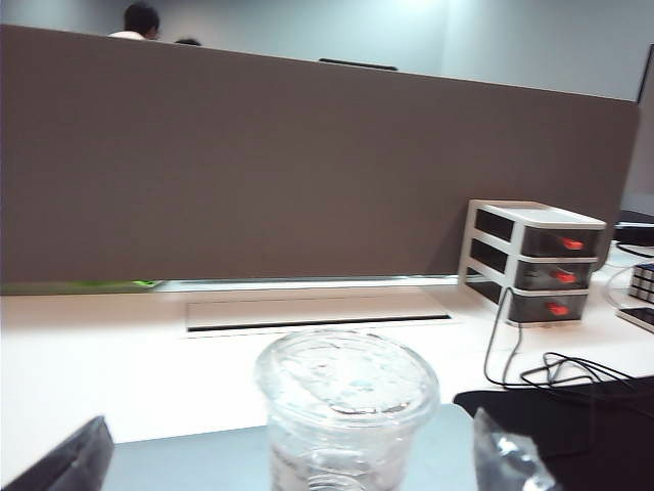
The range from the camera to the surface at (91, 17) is 245 cm.
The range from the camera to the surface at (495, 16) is 239 cm.
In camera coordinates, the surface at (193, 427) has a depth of 40 cm.
